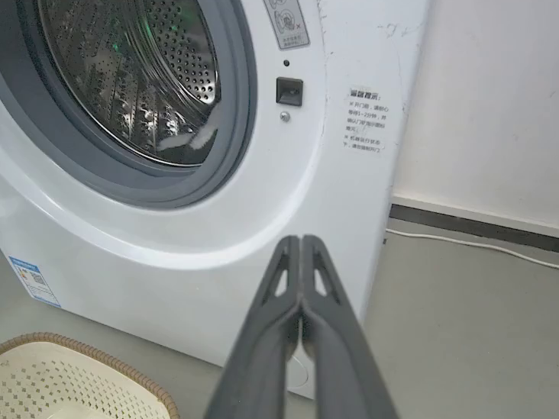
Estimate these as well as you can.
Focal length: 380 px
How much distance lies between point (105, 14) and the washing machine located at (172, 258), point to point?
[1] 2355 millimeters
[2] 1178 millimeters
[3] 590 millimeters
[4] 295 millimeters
4
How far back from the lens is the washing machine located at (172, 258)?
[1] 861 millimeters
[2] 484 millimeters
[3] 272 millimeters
2
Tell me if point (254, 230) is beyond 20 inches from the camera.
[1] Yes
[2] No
2
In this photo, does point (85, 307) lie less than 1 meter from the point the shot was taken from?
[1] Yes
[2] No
1
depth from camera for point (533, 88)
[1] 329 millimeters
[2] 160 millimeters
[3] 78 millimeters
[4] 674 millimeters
4
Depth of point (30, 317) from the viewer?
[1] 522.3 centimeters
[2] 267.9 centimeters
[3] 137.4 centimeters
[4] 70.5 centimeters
4
